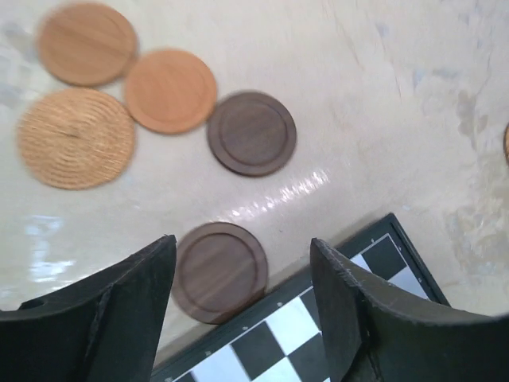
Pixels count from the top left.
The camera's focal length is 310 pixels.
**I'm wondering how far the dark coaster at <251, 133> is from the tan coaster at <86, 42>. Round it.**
18 cm

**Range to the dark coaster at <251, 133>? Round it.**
31 cm

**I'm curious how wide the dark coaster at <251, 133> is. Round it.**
9 cm

